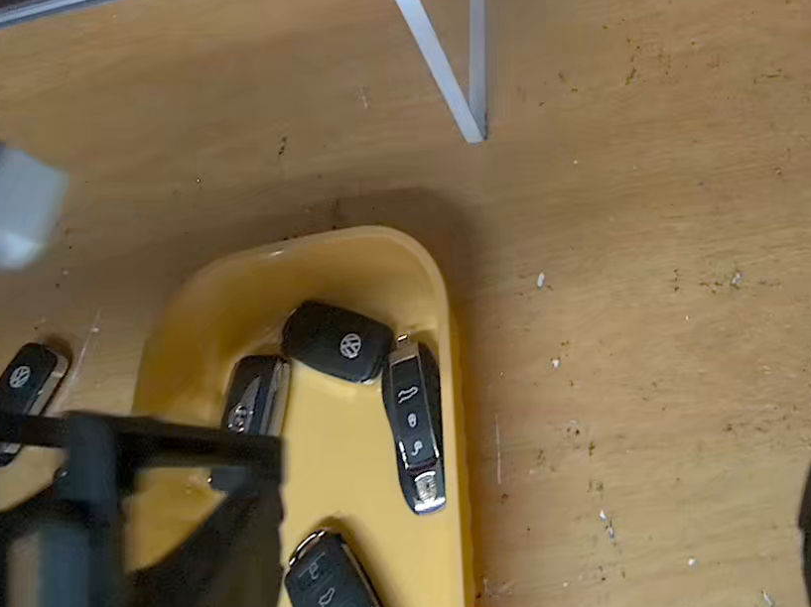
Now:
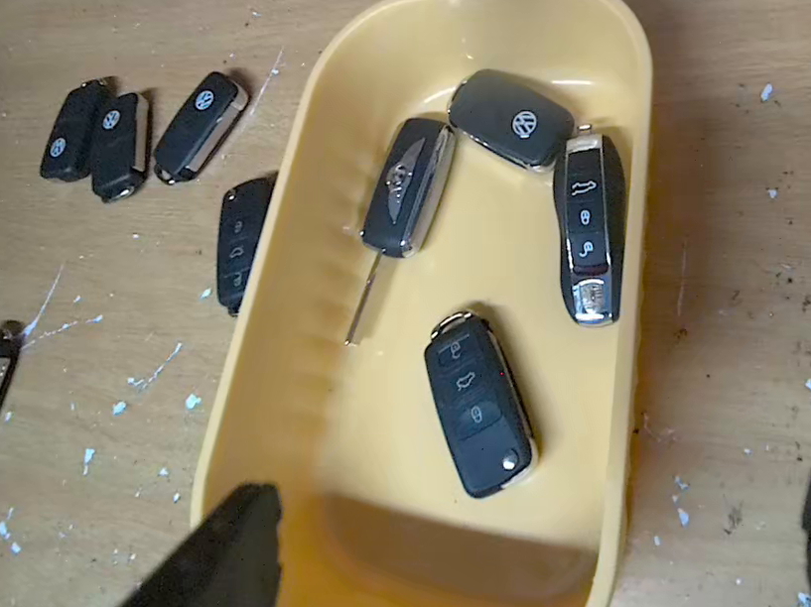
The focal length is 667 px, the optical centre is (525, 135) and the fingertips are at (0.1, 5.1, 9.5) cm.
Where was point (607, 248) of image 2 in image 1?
[433, 442]
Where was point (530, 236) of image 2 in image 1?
[367, 445]
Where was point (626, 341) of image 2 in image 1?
[456, 520]
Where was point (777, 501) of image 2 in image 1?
out of view
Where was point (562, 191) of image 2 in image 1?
[390, 400]
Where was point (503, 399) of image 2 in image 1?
[363, 603]
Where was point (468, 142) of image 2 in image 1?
[301, 368]
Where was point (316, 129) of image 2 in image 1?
[151, 390]
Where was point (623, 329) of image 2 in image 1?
[453, 509]
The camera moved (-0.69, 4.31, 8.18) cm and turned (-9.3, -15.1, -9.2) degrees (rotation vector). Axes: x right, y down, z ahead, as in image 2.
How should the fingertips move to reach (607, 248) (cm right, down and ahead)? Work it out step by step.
In image 1: (433, 442)
Lens distortion: small, but non-square pixels can throw off triangulation
Estimated depth: about 28.1 cm
Right of the camera: about 3.4 cm
Down from the camera: about 4.4 cm
Offset = (right, down, depth) - fingertips = (3.4, 4.4, 28.1) - (0.1, 5.1, 9.5) = (3.3, -0.7, 18.6) cm
Would the fingertips close on that exact spot? no
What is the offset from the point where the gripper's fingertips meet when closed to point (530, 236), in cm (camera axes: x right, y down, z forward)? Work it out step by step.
In image 1: (367, 445)
Lens distortion: small, but non-square pixels can throw off triangulation
Estimated depth: about 31.7 cm
Right of the camera: about 0.2 cm
Down from the camera: about 4.5 cm
Offset = (right, down, depth) - fingertips = (0.2, 4.5, 31.7) - (0.1, 5.1, 9.5) = (0.1, -0.6, 22.2) cm
Would the fingertips close on that exact spot? no
